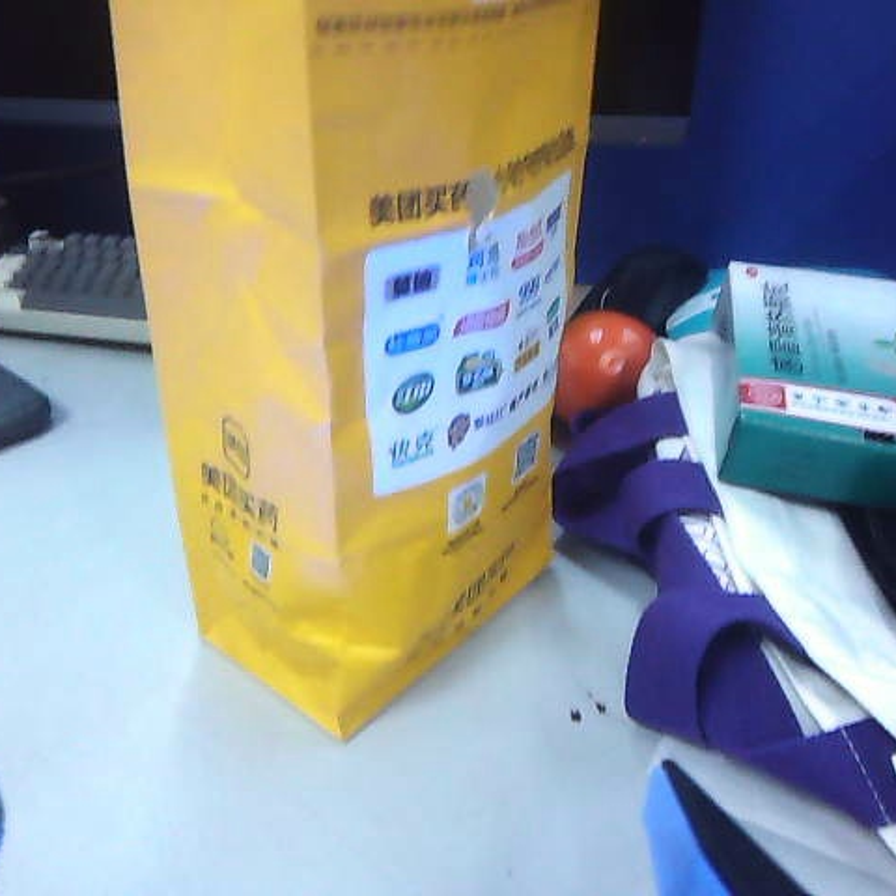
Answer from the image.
[request] By how much should the gripper move forward to bring its tips level with the green box located at 848,381?
(a) 27 centimeters (b) 42 centimeters (c) 18 centimeters
[reply] (a) 27 centimeters
[request] The purple-and-white cloth bag located at 747,618: how far in front of the fingers, along the direction the hand points?
(a) 30 centimeters (b) 16 centimeters
[reply] (b) 16 centimeters
[request] How far left or right should I steer the arm to line up with the green box located at 848,381?
(a) 20 centimeters right (b) 20 centimeters left
[reply] (a) 20 centimeters right
[request] Give me the side offset to the purple-and-white cloth bag located at 747,618, measured from the fingertips.
(a) 13 centimeters right (b) 13 centimeters left
[reply] (a) 13 centimeters right
